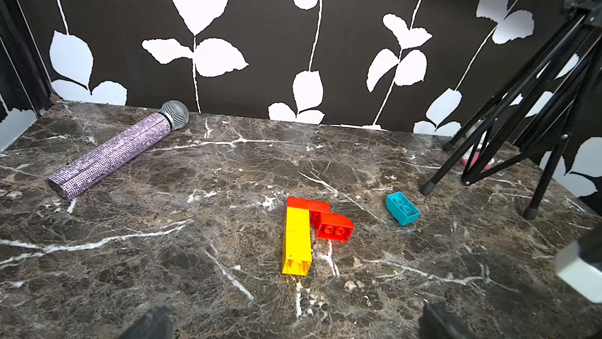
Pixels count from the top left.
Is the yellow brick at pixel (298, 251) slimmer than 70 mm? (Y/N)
Y
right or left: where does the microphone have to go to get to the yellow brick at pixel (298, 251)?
right
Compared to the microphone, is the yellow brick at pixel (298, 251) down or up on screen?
down
